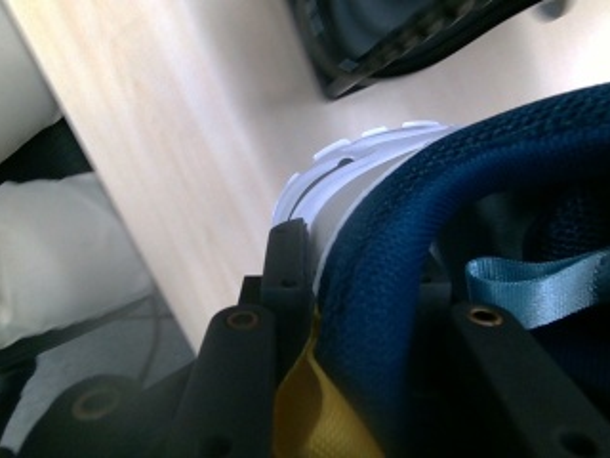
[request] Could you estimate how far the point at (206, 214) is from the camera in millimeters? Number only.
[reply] 421
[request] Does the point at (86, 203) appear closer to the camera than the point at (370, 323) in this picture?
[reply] No.
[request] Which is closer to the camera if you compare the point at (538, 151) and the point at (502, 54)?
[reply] point at (538, 151)
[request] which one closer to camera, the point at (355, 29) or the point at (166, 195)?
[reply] point at (355, 29)
